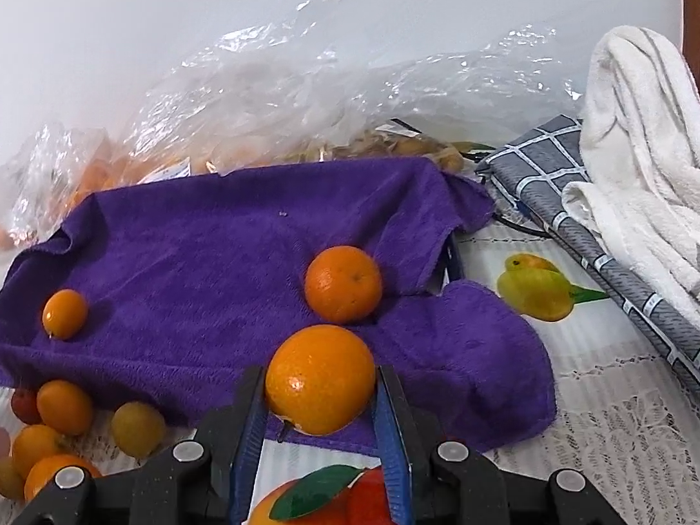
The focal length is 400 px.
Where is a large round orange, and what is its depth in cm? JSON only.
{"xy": [320, 376], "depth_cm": 10.2}
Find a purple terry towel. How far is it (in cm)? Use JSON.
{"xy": [188, 271], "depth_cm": 27.6}
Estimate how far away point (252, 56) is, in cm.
33.1
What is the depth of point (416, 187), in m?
0.281
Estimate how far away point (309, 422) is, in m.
0.102
